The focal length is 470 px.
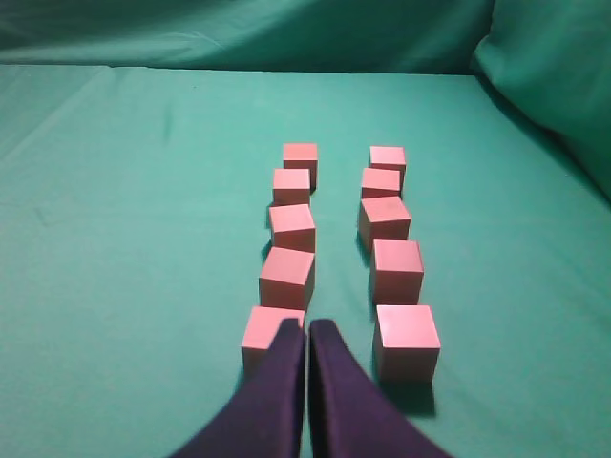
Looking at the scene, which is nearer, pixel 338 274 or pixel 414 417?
pixel 414 417

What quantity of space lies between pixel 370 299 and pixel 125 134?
0.337 metres

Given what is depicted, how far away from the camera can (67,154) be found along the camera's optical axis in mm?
460

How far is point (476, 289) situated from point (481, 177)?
0.511ft

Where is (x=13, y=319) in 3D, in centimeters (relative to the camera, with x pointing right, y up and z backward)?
(-17.6, -6.4, -28.3)

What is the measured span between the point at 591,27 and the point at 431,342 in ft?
1.132

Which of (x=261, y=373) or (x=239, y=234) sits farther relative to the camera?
(x=239, y=234)

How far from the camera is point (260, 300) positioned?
0.295 meters

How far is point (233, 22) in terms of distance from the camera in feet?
2.178

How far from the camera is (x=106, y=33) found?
0.699 m

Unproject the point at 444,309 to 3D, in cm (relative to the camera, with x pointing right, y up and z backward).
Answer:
(8.6, -6.2, -29.6)

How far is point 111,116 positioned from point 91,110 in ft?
0.114

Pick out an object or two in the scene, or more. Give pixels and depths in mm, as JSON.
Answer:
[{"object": "green-clothed counter", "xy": [115, 248], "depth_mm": 340}]

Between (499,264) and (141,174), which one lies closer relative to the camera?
(499,264)

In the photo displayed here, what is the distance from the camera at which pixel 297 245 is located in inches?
13.02

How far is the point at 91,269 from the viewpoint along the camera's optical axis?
32.1 cm

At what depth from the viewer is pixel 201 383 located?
0.253 meters

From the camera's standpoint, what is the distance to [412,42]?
2.188 ft
